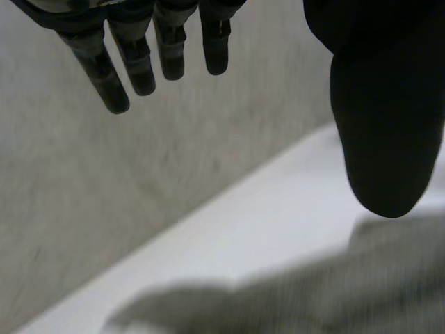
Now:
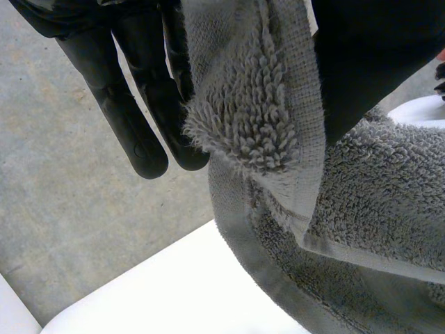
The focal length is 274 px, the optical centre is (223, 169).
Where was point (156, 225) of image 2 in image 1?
[25, 285]
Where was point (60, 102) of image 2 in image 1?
out of view
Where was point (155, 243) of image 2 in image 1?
[23, 312]
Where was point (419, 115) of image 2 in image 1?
[329, 141]
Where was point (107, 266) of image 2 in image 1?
out of view
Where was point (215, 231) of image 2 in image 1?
[112, 284]
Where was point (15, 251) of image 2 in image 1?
out of view
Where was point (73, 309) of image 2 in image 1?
out of view
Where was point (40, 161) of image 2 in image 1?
out of view
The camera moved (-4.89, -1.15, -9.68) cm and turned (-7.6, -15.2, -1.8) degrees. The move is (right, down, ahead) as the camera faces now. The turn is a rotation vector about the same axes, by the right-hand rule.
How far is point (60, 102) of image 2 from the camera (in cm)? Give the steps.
In image 1: out of view, so can't triangulate
Depth by eye ≈ 59.2 cm
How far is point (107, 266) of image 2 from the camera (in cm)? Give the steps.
In image 1: out of view, so can't triangulate
Depth by eye ≈ 64.7 cm
